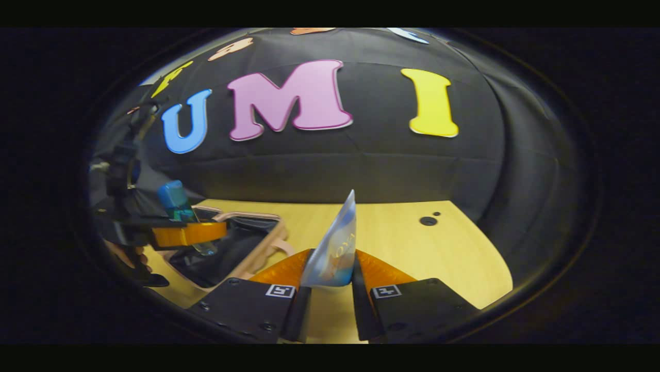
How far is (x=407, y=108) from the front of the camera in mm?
380

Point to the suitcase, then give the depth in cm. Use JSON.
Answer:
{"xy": [258, 248], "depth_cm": 28.9}

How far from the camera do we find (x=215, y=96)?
1.262ft

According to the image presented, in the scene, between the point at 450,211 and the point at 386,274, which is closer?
the point at 386,274

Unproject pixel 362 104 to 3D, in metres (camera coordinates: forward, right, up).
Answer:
(0.389, 0.085, 0.263)

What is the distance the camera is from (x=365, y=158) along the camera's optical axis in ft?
1.528

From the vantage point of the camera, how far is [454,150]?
1.363 ft

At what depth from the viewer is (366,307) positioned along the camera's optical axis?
57mm

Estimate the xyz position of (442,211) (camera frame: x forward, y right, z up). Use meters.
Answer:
(0.466, 0.378, -0.081)

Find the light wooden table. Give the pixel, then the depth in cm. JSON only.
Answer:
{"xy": [423, 253], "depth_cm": 30.5}

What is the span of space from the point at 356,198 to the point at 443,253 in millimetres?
344

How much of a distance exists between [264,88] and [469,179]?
77.8 centimetres

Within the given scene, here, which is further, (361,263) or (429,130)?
(429,130)

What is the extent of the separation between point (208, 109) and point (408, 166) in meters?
0.729

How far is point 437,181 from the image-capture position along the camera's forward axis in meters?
0.479

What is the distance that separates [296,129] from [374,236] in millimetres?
389

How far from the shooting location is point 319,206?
1.913ft

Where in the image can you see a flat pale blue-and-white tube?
(336, 245)

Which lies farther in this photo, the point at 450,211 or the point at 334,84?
the point at 450,211

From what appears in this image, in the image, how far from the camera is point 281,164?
49.5 cm
